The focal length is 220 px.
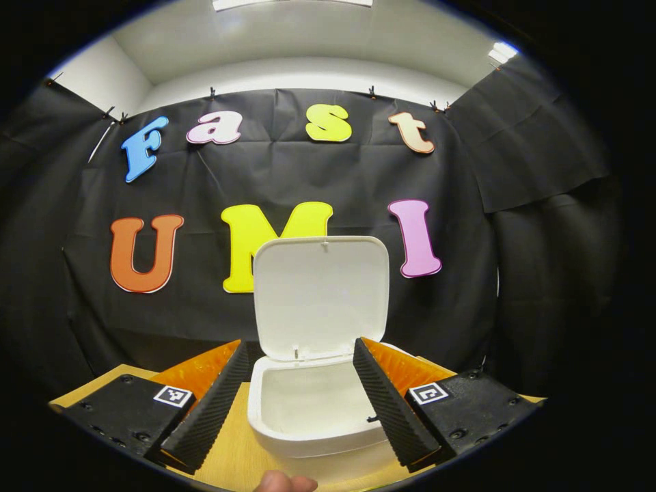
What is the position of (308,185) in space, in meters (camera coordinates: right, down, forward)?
(-0.059, -0.222, 0.677)

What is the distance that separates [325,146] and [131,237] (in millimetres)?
765

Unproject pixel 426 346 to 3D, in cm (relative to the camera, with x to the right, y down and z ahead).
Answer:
(36.7, 40.0, 65.0)

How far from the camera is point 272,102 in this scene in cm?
71.6

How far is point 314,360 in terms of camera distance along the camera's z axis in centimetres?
25.6

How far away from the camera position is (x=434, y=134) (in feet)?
2.596

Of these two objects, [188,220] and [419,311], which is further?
[419,311]

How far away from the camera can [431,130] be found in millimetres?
799

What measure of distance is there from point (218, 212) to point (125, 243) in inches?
13.81

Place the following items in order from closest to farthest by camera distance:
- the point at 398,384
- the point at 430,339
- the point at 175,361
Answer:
the point at 398,384
the point at 175,361
the point at 430,339

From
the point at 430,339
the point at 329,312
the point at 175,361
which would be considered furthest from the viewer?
the point at 430,339

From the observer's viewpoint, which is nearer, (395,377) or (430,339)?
(395,377)

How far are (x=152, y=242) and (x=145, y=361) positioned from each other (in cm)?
44.9

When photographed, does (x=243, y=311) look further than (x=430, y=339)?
No

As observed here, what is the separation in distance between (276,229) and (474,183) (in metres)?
0.820

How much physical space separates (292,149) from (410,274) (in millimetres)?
621

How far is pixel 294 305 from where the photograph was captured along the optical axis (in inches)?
9.71

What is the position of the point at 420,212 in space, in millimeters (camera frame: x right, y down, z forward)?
(317, -128, 689)

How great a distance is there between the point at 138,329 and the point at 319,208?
2.377ft

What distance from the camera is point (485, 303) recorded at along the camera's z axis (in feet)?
2.080

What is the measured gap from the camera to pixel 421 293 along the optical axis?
0.688m

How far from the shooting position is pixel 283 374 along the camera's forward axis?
24.0 centimetres

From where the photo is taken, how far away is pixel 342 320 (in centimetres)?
26.0
